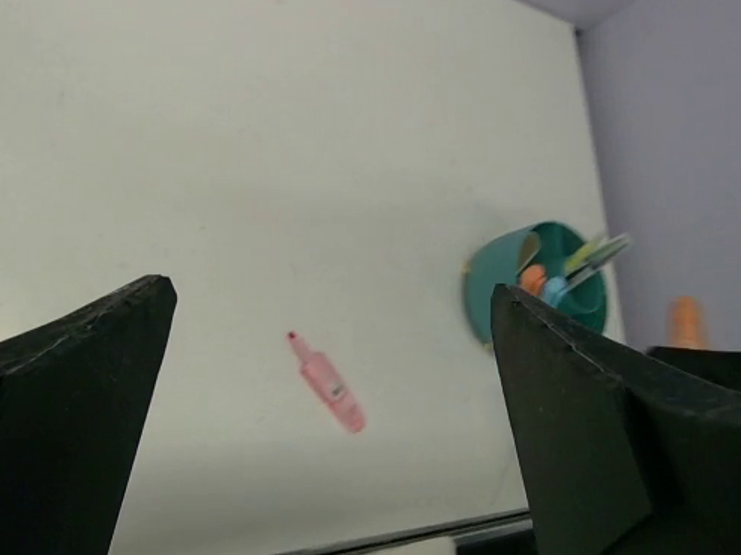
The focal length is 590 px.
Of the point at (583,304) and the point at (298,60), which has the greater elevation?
the point at (583,304)
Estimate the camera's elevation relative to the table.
508 millimetres
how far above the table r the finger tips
379 millimetres
